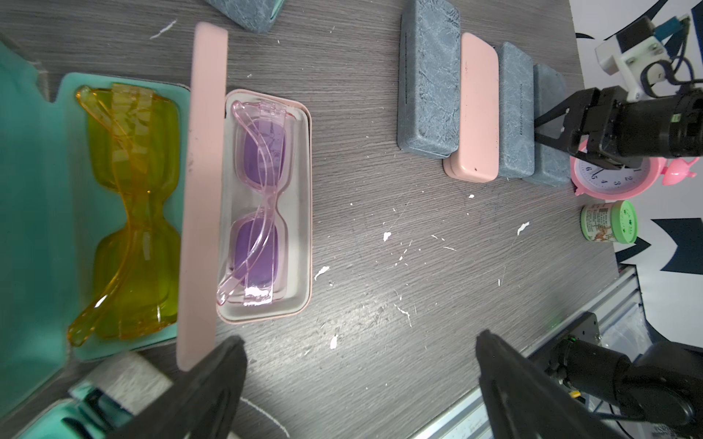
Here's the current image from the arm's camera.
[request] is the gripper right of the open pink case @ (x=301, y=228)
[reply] yes
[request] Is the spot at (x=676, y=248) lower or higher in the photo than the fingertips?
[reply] higher
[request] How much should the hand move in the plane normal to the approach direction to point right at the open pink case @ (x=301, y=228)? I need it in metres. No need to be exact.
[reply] left by 0.05 m, down by 0.02 m
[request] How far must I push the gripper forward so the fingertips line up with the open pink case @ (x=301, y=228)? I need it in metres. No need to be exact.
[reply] 0.12 m
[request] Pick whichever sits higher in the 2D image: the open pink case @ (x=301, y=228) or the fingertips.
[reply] the open pink case @ (x=301, y=228)
